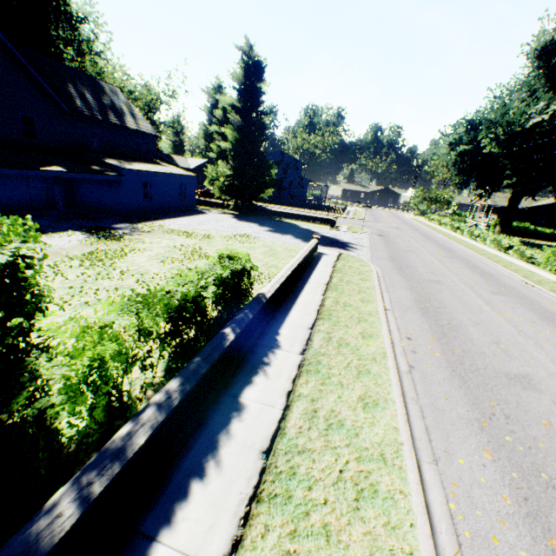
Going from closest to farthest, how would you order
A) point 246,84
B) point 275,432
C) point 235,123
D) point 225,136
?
point 275,432, point 246,84, point 235,123, point 225,136

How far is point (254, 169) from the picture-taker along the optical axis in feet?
99.7

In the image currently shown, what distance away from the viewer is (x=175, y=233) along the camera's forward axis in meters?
17.3

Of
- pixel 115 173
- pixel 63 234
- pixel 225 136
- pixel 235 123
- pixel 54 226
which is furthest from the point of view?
pixel 225 136

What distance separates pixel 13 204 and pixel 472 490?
26.3 metres

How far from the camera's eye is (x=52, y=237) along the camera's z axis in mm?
13477

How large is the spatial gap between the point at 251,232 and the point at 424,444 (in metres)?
18.2

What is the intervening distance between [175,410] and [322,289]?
771cm

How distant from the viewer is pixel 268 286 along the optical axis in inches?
327

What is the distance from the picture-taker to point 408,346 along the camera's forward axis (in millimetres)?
7648

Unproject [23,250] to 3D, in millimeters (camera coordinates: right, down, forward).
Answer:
(-2708, -292, 2963)

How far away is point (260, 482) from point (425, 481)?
7.90 feet

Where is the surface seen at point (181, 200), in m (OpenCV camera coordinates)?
(-9.69, -7.78, 27.81)

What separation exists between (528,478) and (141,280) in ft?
35.1

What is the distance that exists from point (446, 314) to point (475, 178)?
110 ft

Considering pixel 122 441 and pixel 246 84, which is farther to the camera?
pixel 246 84

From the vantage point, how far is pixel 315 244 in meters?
16.2

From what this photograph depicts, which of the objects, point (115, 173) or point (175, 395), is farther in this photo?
point (115, 173)

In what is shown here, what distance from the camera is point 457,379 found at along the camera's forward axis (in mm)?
6453

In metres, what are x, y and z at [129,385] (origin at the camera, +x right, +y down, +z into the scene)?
(-2.72, 1.96, 5.07)

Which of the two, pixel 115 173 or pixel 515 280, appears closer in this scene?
pixel 515 280

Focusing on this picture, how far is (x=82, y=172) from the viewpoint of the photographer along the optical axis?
17391 millimetres

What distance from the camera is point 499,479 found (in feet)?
13.7
